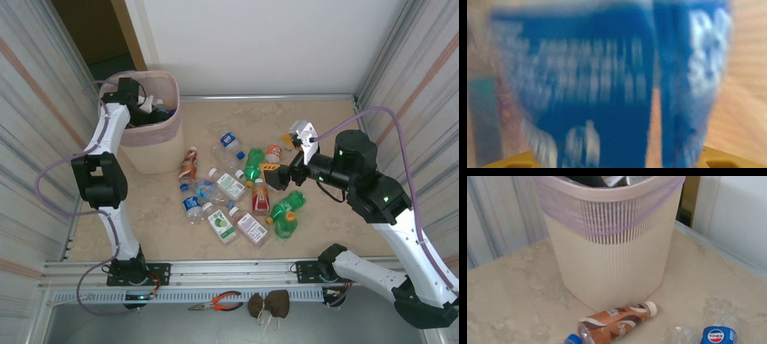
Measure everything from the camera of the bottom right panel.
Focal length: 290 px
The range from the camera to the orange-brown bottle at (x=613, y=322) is 54 centimeters.
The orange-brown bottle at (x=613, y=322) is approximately 5 centimeters in width.
